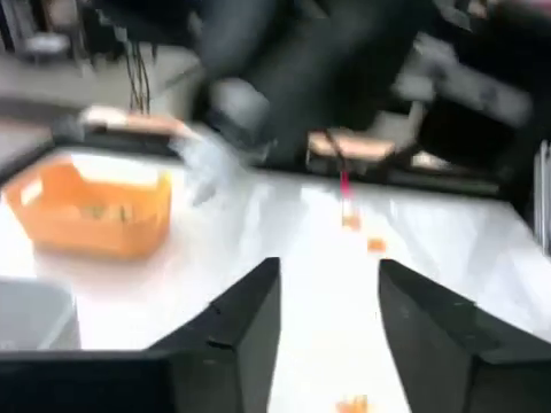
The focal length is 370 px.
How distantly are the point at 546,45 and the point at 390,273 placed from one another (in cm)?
9.5

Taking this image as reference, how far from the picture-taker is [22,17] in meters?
3.88

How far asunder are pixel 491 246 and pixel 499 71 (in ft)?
1.34

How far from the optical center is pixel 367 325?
35.0 centimetres

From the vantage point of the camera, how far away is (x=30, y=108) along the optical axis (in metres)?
2.83

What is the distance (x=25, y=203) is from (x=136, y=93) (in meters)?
0.74

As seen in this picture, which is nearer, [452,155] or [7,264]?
[452,155]

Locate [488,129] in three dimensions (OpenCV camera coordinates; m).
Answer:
(0.082, -0.030, 0.139)

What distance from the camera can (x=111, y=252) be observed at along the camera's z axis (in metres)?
0.40

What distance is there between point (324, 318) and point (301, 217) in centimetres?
16.7

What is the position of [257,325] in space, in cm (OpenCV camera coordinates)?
(-0.3, 2.2, 6.8)

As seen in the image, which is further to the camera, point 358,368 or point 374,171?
point 374,171

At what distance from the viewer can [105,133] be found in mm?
627

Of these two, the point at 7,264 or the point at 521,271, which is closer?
the point at 7,264

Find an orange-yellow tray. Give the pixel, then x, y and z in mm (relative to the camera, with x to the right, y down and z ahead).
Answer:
(93, 207), at (-220, 1, 463)

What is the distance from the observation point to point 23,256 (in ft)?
1.30

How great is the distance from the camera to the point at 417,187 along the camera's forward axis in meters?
0.57

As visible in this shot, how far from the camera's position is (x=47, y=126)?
2.61 m
